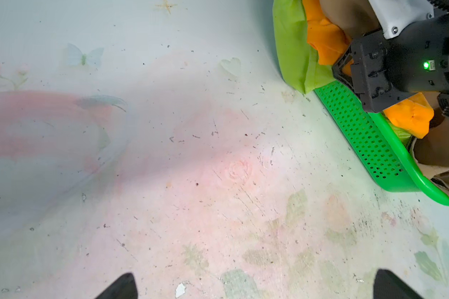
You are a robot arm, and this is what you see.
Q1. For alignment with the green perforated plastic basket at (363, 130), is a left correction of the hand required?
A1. no

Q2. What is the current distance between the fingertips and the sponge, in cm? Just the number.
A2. can't see any sponge

